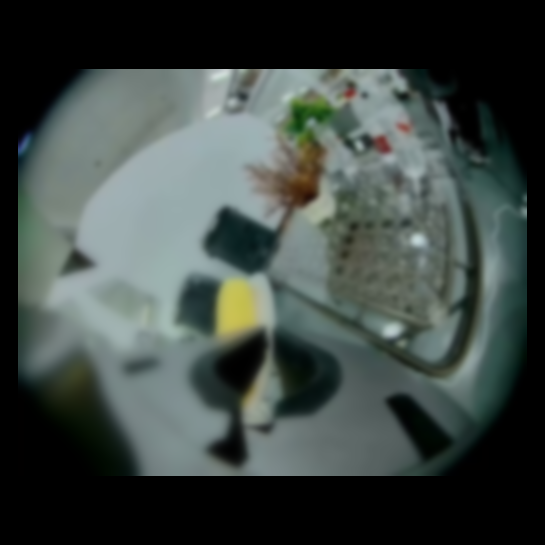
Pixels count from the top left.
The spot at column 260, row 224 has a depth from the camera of 127.5cm.
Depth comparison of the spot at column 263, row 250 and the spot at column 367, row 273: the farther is the spot at column 263, row 250.
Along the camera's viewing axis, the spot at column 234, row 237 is 117.3cm out.
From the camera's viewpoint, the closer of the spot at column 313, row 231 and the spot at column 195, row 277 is the spot at column 313, row 231.
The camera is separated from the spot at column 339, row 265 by 26.4cm.
